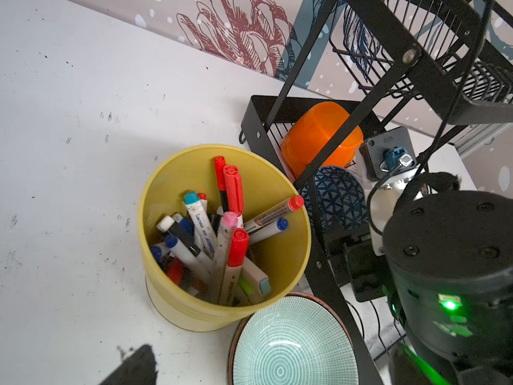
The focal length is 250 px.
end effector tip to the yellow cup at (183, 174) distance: 14cm
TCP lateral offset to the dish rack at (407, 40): 10cm to the right
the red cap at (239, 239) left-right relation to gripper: left
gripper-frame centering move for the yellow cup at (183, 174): 6cm to the left, 3cm up
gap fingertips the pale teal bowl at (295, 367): 18cm
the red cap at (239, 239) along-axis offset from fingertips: 8cm
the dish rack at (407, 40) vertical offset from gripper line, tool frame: 11cm up
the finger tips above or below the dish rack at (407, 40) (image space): below
